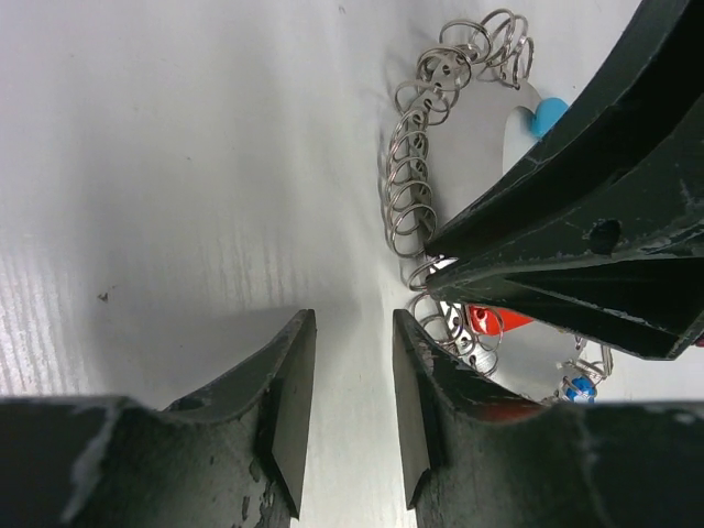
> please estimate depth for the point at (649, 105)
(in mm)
95 millimeters
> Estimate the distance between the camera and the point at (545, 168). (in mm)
118 millimeters
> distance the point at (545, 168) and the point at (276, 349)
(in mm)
87 millimeters
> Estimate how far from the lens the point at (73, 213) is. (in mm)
114 millimeters
